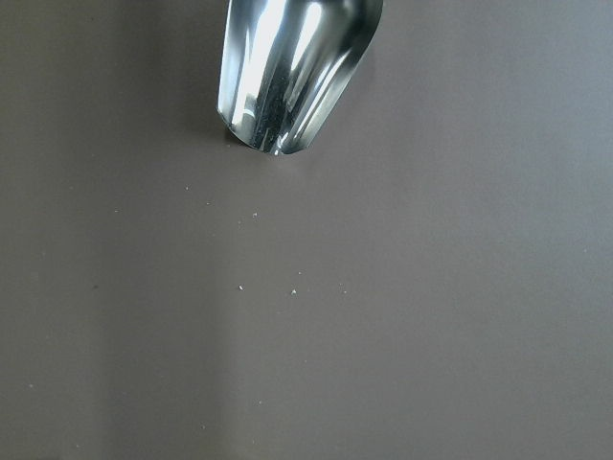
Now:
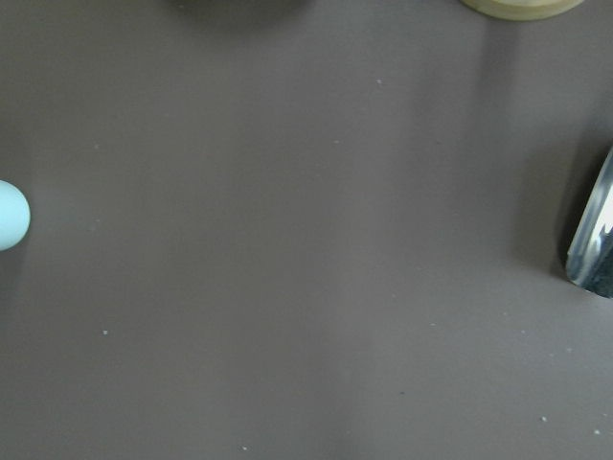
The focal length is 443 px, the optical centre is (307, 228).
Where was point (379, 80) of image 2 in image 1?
out of view
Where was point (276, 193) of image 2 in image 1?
out of view
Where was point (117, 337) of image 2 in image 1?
out of view
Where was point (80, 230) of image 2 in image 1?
out of view
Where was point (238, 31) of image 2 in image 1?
out of view
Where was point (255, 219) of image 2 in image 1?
out of view
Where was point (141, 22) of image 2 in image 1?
out of view
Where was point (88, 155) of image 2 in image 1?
out of view
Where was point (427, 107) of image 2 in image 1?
out of view
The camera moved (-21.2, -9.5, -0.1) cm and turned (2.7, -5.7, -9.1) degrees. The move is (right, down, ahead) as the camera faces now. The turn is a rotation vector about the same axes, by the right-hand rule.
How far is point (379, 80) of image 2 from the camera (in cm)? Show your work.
In image 1: out of view, so can't triangulate
Depth by eye ~ 34.0 cm
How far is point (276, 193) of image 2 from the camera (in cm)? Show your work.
In image 1: out of view, so can't triangulate
Depth by eye ~ 34.6 cm
